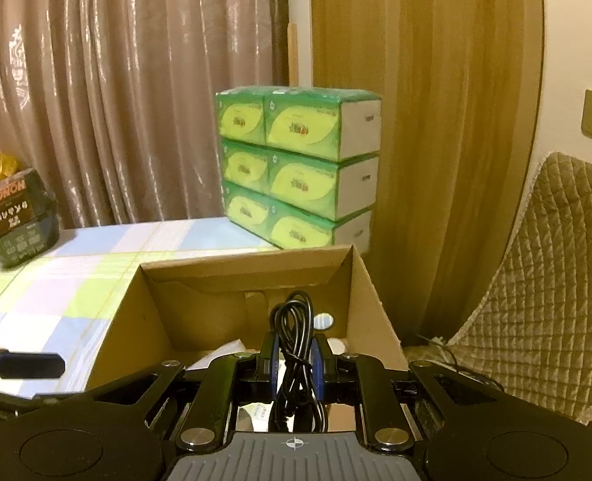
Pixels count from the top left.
How far is it from the open cardboard box at (366, 283) over to the checked worktop at (52, 292)?
a. 52.0 cm
b. 74.6 cm
=> a. 52.0 cm
What distance separates the checked worktop at (52, 292) from the camera?
a. 65.6 cm
b. 45.9 cm
c. 32.1 cm
d. 22.5 cm
=> b. 45.9 cm
Give me the depth of the open cardboard box at (366, 283).
a. 15.6 cm
b. 27.1 cm
=> b. 27.1 cm
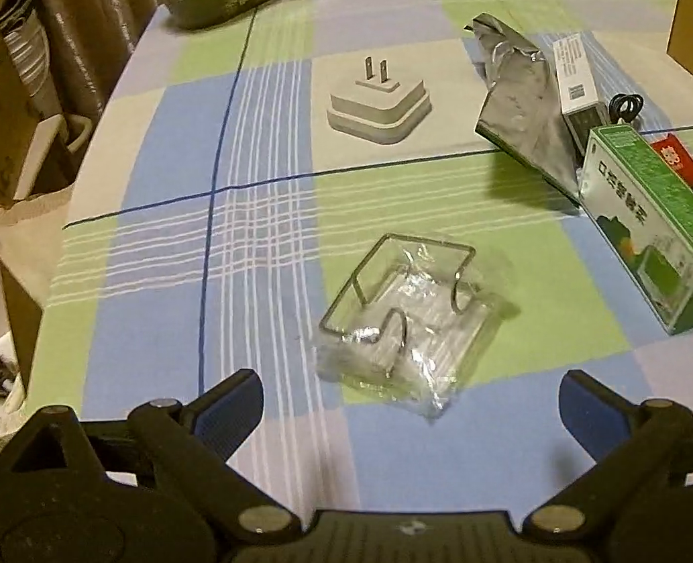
How far is it from the spot at (544, 258) over to the checked tablecloth at (261, 243)?
a. 17.0 cm
b. 8.4 cm
=> a. 17.0 cm
What distance separates the checked tablecloth at (261, 243) from the camera?
a. 30.8 cm
b. 49.6 cm
=> a. 30.8 cm
Give me the depth of the spot at (87, 36).
a. 75.6 cm
b. 129.0 cm
c. 220.3 cm
d. 44.3 cm
=> b. 129.0 cm
